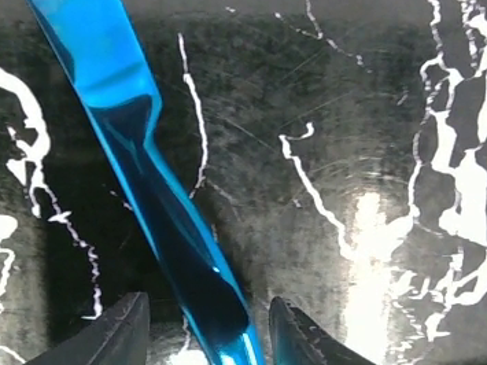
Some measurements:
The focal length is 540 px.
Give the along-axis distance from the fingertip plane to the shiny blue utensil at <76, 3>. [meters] 0.047 meters.
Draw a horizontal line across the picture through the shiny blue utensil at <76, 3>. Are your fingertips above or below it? Below.
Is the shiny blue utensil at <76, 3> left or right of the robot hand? Left.
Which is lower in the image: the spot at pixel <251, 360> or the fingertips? The spot at pixel <251, 360>.
